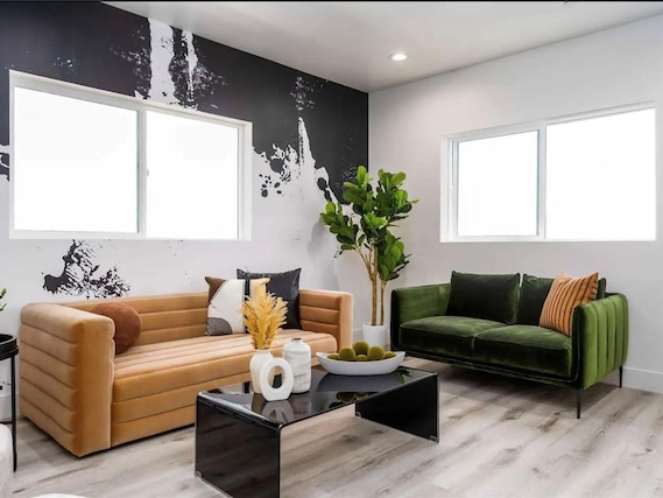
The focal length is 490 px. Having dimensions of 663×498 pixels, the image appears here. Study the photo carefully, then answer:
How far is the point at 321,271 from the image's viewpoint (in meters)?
4.46

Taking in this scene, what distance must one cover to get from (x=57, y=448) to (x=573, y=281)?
297 cm

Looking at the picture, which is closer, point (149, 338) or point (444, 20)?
point (444, 20)

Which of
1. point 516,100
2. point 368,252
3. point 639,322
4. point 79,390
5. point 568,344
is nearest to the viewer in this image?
point 79,390

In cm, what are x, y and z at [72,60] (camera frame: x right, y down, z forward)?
(-153, -112, 295)

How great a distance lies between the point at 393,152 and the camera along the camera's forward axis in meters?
4.70

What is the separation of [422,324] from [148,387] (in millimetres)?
1890

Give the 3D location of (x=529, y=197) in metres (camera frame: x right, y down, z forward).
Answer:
(1.48, -0.38, 3.64)

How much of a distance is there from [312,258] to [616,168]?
96.6 inches

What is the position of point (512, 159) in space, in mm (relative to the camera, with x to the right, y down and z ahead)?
(1350, -670, 3646)

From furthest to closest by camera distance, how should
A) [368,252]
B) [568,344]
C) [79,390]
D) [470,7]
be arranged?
[368,252] > [568,344] > [79,390] > [470,7]

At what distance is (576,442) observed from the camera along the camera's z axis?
234 cm

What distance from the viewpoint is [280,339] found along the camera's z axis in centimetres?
313

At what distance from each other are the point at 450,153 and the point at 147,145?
2518 mm

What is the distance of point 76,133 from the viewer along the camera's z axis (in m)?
3.08

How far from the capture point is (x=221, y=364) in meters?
2.65

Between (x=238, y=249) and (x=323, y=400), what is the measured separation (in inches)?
81.0

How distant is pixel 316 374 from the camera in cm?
236

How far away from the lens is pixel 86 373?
2146mm

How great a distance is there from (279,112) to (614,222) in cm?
268

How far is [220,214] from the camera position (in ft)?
12.6

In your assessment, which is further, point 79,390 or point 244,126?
point 244,126

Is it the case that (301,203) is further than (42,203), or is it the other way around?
(301,203)
